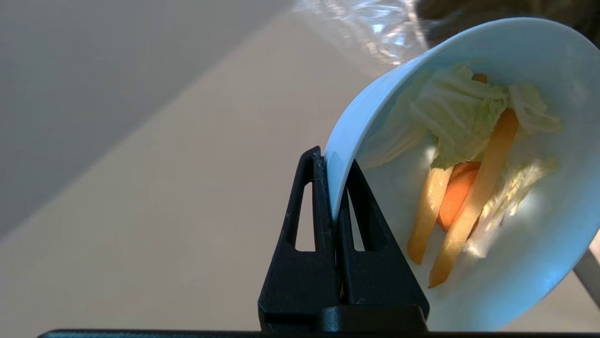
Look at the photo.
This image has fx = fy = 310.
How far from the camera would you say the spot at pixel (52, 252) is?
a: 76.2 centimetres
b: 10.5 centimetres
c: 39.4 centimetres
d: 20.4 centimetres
d
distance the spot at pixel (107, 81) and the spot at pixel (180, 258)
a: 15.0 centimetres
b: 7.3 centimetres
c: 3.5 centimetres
a
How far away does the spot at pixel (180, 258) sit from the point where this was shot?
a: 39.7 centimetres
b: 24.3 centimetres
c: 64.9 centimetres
b
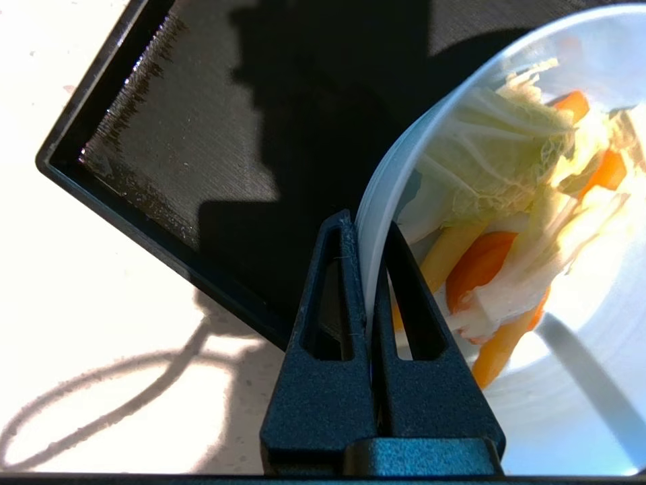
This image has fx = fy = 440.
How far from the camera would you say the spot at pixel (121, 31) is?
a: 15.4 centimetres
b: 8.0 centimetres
a
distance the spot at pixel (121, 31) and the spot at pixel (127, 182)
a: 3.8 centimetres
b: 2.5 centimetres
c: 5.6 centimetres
c
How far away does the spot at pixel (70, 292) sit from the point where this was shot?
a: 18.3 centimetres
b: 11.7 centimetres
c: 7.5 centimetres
a
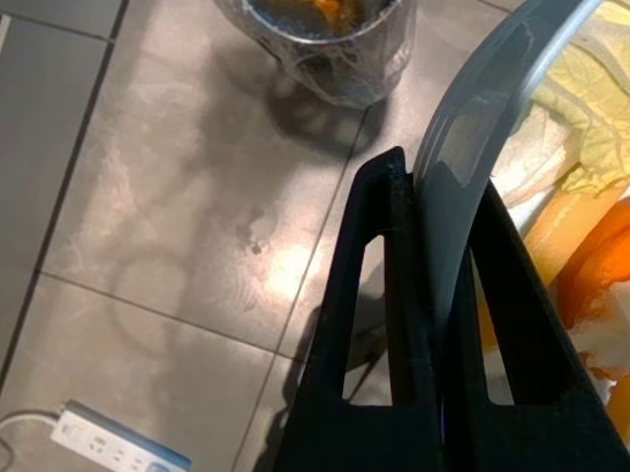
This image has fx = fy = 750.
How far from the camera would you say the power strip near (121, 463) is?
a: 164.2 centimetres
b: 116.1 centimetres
b
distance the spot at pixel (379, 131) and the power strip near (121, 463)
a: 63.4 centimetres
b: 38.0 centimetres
a
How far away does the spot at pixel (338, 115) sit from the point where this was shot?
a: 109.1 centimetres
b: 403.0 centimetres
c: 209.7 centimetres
a
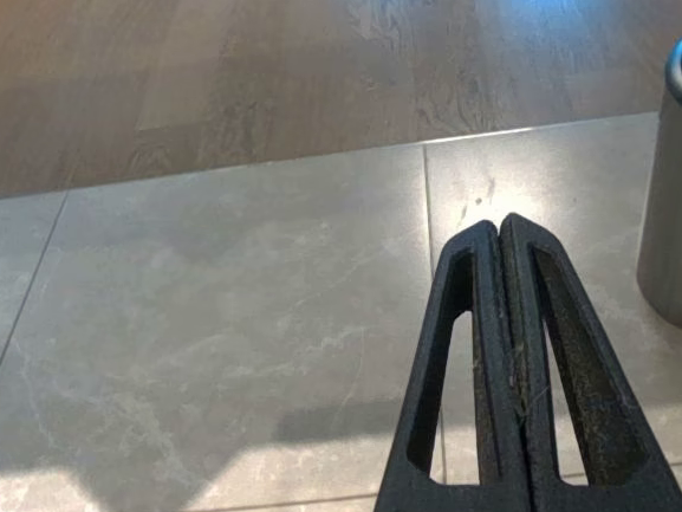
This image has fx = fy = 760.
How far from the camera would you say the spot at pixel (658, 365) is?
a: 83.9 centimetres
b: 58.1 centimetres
a
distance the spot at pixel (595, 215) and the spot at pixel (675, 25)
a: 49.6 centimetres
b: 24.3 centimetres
a
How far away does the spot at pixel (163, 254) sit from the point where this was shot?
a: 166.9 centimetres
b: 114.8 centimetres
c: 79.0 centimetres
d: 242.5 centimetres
b
